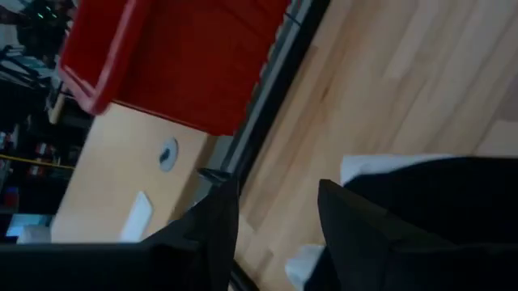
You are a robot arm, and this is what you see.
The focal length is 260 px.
To center the gripper on the red plastic crate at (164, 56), go left or right?
Options: right | left
Answer: left
Relative to the claw's center line in the wrist camera, how far up or down is the red plastic crate?
Options: up 5.2 cm | down 5.2 cm
Answer: up 5.2 cm
How far away from the viewer does the red plastic crate sit?
Options: 43.6 cm | 29.9 cm
Answer: 29.9 cm
